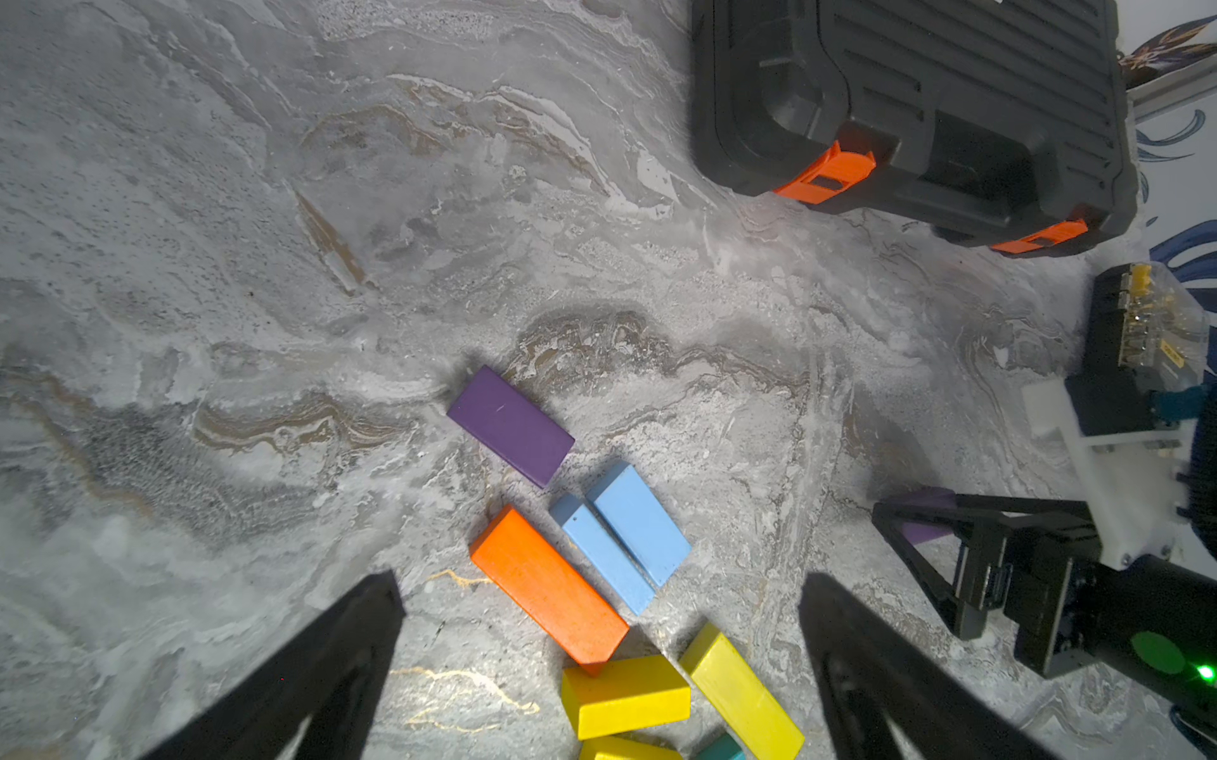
farther of the long yellow block at pixel (712, 660) and the orange block at pixel (513, 552): The long yellow block.
the purple block at pixel (501, 418) longest dimension: 58 mm.
